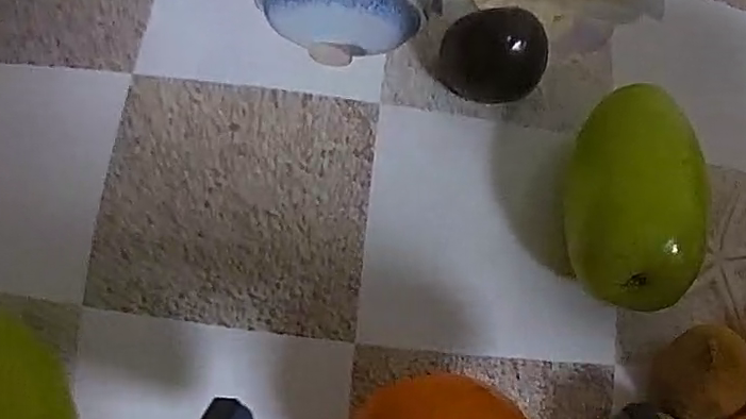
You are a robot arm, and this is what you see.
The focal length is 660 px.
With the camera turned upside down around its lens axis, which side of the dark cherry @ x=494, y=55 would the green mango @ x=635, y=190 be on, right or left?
Left.
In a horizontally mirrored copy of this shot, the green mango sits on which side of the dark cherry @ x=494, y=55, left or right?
Left.
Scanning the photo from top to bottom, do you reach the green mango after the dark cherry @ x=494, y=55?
Yes.
